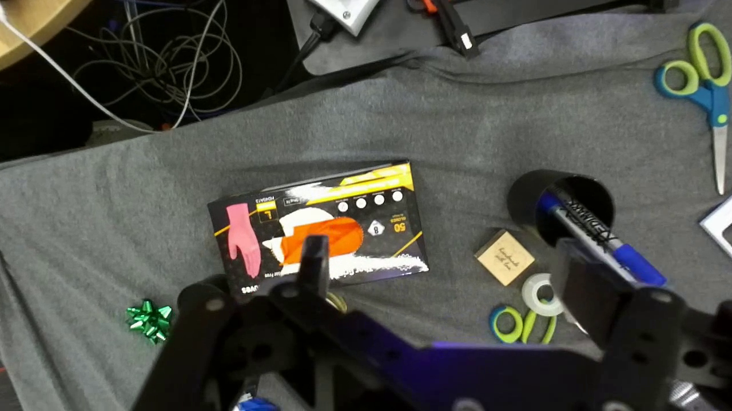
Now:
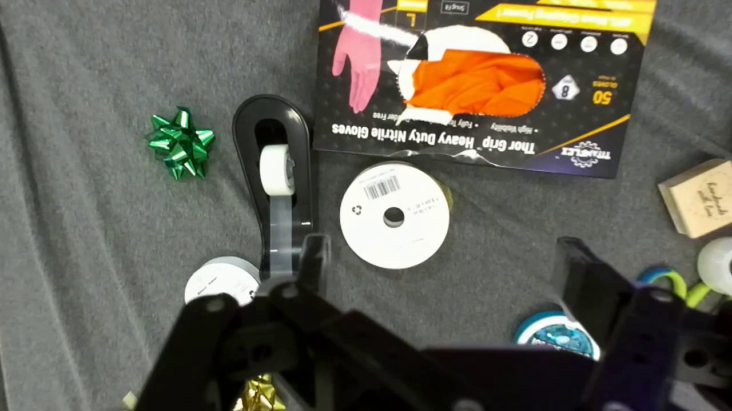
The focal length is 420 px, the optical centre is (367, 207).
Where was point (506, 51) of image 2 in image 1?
[331, 217]
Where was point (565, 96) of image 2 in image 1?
[377, 232]
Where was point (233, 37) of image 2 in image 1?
[167, 241]
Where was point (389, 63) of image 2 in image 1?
[263, 243]
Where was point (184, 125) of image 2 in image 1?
[149, 310]
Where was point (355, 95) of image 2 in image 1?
[249, 267]
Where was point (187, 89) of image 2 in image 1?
[147, 281]
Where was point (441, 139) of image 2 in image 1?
hidden
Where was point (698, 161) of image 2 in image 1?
[493, 233]
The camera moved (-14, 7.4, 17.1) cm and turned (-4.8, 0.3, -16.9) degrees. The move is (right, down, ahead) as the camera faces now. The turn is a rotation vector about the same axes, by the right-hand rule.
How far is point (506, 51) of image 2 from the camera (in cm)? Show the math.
Same point in image 1: (331, 217)
Lens distortion: small
Without the rotation = (331, 217) rotated by (4.8, -0.3, 16.9) degrees = (333, 171)
Parallax in x = 333 − 506 = -173 px
Pixels from centre = 333 − 367 = -34 px
Depth = (focal length × move right − pixels from centre × move ahead) / parallax = (420 × (-14) − (-34) × 17.1) / (-173) = (-5880 − (-581.4)) / (-173) = -5298.6 / (-173) = 30.6 cm
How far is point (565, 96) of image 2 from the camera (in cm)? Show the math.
Same point in image 1: (377, 232)
Lens distortion: small
Without the rotation = (377, 232) rotated by (4.8, -0.3, 16.9) degrees = (372, 199)
Parallax in x = 372 − 565 = -193 px
Pixels from centre = 372 − 367 = 5 px
Depth = (focal length × move right − pixels from centre × move ahead) / parallax = (420 × (-14) − 5 × 17.1) / (-193) = (-5880 − 85.5) / (-193) = -5965.5 / (-193) = 30.9 cm
